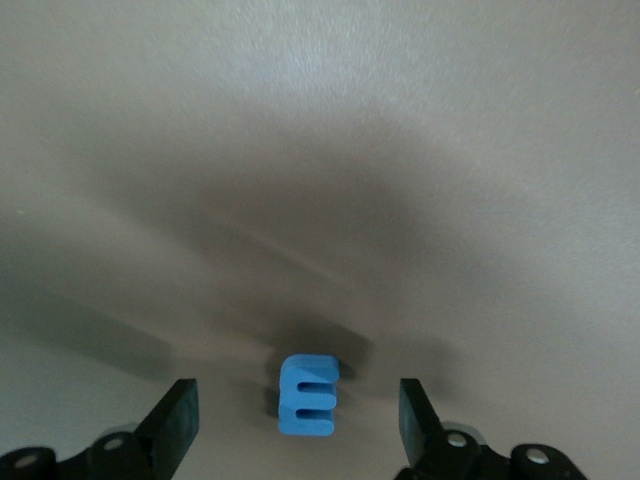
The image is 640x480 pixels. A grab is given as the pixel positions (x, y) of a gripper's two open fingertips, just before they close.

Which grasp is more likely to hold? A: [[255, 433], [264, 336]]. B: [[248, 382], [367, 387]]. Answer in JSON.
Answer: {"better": "B", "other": "misses"}

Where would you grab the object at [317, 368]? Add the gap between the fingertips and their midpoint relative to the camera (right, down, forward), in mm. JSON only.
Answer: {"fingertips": [[254, 391], [361, 393]], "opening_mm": 46, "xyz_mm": [-6, 64, 166]}

